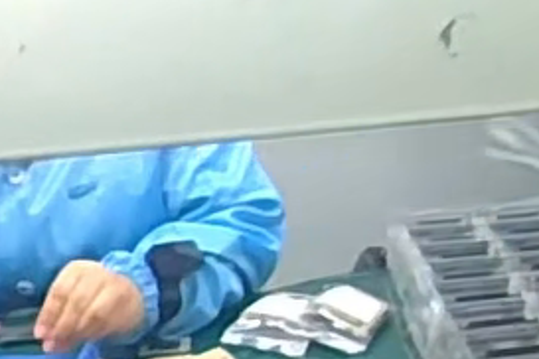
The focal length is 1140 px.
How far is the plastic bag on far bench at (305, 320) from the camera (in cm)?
118.4
